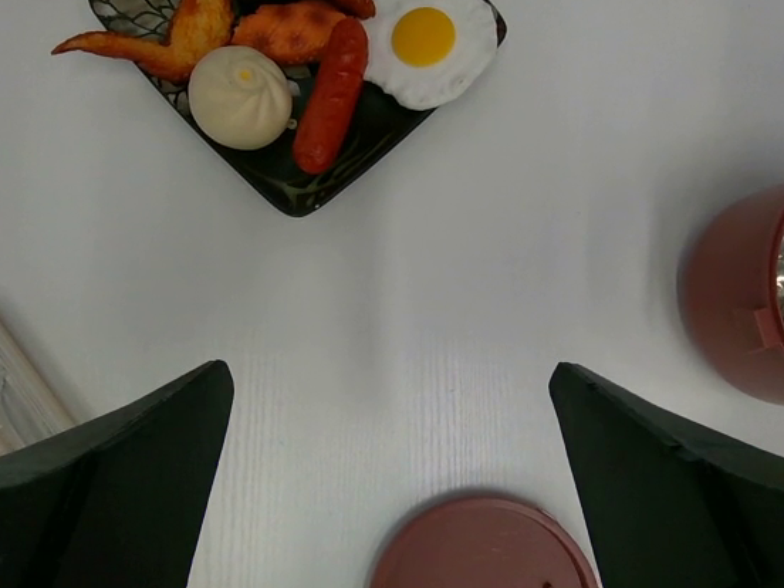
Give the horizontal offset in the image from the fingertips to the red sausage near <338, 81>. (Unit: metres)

From here, 0.037 metres to the left.

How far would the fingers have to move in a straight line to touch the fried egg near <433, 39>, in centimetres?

The fingertips are 26.8 centimetres from the fried egg near <433, 39>.

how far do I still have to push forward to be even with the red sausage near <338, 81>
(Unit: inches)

Roughly 9.1 inches.

